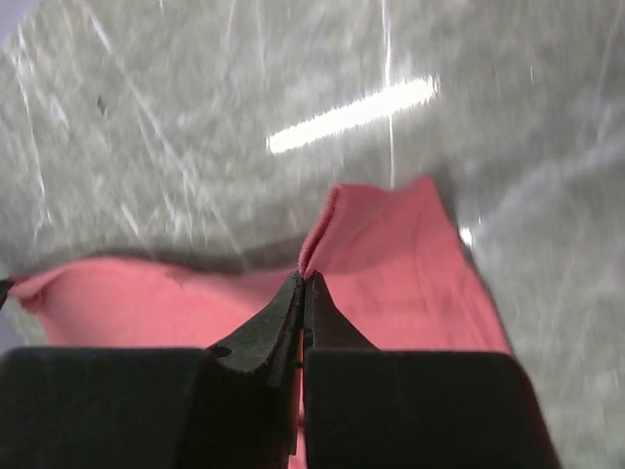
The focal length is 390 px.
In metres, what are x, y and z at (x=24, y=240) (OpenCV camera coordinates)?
(-0.369, 0.010, 0.474)

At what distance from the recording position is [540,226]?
0.195 meters

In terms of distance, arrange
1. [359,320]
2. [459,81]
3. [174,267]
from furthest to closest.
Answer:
1. [174,267]
2. [359,320]
3. [459,81]

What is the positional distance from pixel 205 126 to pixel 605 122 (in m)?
0.231

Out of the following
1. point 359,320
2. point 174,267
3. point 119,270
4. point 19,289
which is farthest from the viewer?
point 19,289

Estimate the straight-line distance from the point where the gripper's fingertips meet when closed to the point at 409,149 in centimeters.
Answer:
10.3

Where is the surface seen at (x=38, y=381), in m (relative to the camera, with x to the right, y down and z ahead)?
(-0.024, 0.013, 0.032)

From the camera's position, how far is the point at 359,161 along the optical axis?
0.741ft

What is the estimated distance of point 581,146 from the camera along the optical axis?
0.173m

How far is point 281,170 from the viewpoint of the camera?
0.254 metres

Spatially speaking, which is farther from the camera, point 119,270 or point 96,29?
point 119,270

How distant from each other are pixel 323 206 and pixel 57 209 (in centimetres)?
32.5

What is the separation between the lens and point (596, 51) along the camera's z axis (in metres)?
0.157

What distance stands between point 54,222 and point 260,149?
30.7 centimetres

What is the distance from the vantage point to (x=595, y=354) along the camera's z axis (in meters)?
0.209

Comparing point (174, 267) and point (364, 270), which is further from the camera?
point (174, 267)

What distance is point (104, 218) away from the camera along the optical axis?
37.2cm

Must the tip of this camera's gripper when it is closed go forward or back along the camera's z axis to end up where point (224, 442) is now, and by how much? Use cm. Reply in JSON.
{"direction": "back", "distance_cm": 10.8}

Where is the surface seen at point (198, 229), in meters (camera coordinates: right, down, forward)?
(-0.100, -0.003, 0.315)

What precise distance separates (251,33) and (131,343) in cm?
37.9

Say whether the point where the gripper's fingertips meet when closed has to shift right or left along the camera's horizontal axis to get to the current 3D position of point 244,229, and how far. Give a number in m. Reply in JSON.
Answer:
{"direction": "left", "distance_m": 0.052}

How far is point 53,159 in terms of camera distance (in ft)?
1.219

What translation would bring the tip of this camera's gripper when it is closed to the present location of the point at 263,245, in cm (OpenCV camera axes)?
(-3.8, -0.9, 14.0)

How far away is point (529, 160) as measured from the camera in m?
0.185

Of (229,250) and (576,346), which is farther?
(229,250)

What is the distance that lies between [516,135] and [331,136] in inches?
3.88

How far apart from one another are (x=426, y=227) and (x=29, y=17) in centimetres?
34.8
